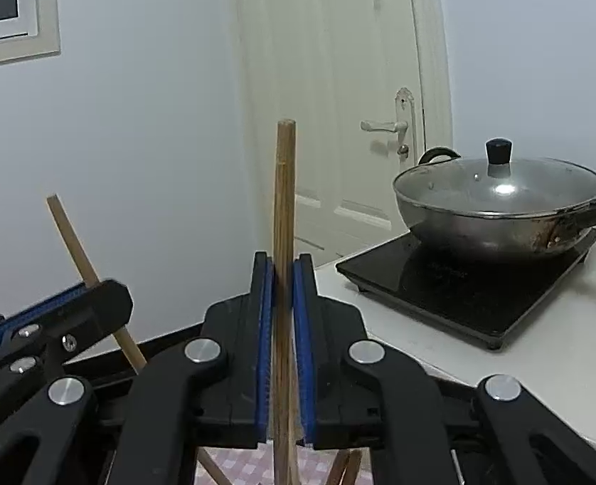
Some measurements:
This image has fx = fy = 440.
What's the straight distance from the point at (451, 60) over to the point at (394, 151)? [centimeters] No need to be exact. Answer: approximately 29 cm
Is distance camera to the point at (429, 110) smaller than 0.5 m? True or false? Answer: false
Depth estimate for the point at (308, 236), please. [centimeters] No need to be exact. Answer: approximately 152 cm
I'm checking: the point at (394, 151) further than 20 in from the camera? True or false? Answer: true
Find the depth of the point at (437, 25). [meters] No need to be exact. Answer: approximately 0.82 m
